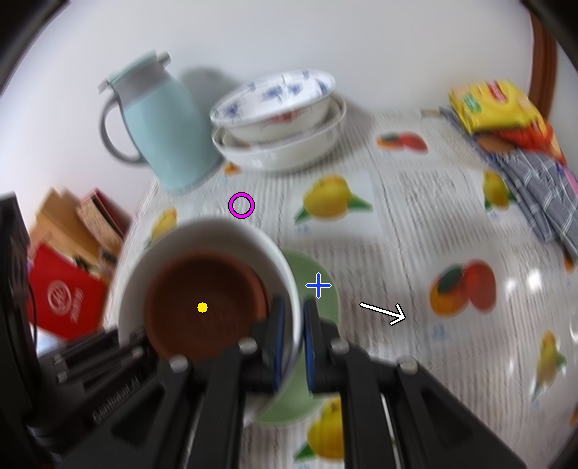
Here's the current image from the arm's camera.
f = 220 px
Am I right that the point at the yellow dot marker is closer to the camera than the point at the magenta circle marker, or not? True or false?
True.
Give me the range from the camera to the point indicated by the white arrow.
The camera is 17.0 centimetres from the point indicated by the white arrow.
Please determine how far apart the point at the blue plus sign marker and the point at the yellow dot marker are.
Around 8.4 centimetres.
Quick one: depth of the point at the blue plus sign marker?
Looks like 16.4 centimetres.
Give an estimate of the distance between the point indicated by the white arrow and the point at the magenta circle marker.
They're about 22.7 centimetres apart.
